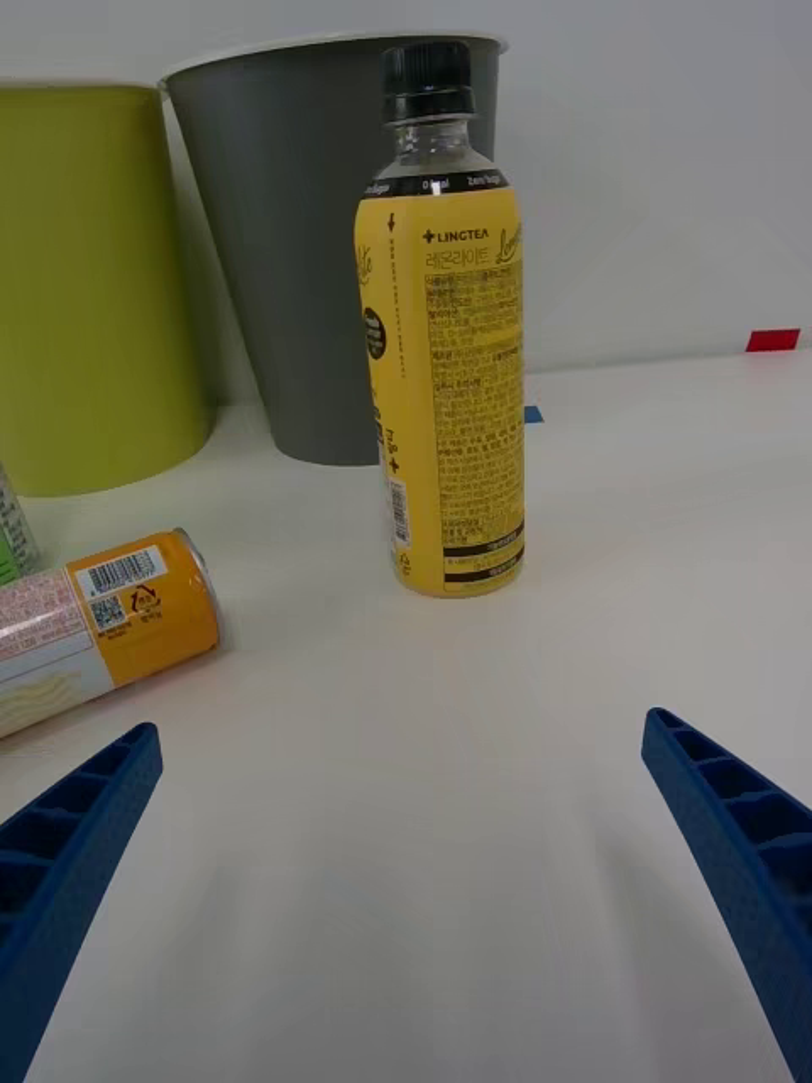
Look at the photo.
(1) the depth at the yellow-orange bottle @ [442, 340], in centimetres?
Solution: 23.7 cm.
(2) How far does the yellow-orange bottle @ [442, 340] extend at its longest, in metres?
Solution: 0.203 m.
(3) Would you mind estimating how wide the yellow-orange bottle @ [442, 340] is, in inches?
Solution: 2.4 in.
